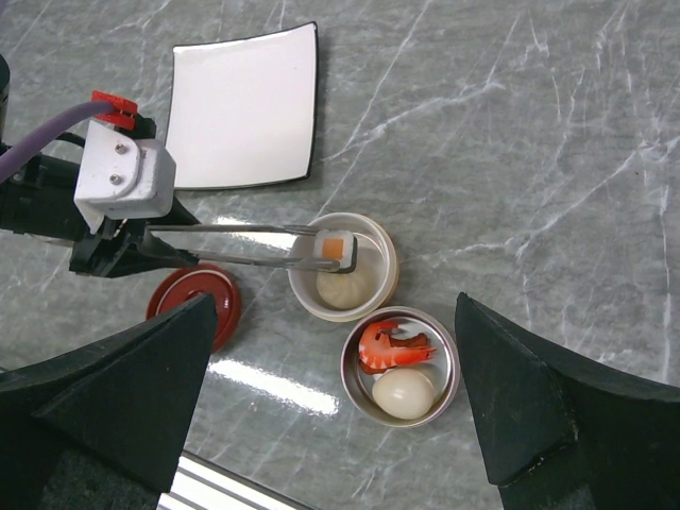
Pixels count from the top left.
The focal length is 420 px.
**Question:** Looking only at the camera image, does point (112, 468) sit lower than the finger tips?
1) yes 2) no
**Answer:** 1

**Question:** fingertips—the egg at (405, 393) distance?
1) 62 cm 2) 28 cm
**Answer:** 2

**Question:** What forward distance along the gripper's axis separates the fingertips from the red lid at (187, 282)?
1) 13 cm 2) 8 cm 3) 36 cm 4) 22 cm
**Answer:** 4

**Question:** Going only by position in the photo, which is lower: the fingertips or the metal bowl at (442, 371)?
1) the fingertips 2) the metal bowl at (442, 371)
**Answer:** 2

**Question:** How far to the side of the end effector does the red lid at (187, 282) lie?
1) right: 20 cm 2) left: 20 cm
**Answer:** 2

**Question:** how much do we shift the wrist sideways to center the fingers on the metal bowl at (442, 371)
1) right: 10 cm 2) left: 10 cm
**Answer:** 1

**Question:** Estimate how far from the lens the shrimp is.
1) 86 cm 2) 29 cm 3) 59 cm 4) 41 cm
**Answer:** 4

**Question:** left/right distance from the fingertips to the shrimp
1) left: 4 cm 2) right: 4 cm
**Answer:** 2

